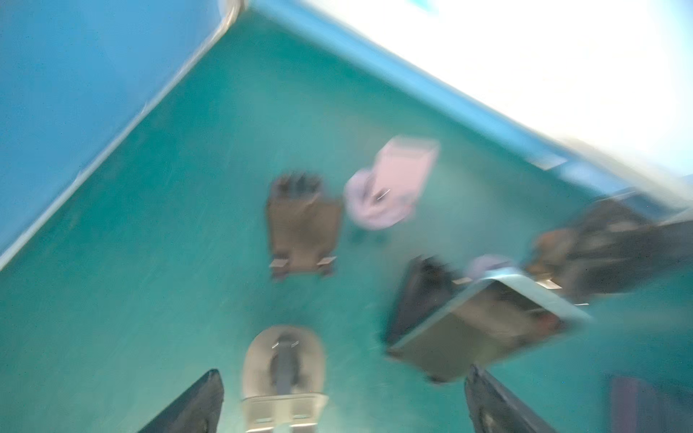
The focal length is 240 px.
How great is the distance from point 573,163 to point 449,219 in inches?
9.50

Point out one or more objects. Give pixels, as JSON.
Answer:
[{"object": "grey empty stand", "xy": [282, 360]}]

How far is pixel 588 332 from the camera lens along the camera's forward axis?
14.37 inches

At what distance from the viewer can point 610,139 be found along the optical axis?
361 millimetres

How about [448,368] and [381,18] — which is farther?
[381,18]

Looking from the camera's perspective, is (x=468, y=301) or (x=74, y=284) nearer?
(x=468, y=301)

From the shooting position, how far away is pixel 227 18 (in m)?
0.400

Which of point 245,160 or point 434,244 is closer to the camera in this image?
point 245,160

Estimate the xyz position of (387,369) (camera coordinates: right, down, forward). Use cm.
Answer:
(5.4, 14.2, 28.4)

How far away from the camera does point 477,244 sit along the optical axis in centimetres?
37.0

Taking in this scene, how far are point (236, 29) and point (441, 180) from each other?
16.09 inches

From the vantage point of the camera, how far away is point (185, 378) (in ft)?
0.787

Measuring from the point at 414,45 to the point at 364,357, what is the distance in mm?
409

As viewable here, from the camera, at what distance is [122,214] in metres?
0.274

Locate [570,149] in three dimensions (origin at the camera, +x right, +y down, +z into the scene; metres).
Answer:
(0.369, -0.136, 0.391)

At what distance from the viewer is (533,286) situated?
0.553 feet

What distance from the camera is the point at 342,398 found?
0.869 ft

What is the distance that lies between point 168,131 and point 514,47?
1.539 feet
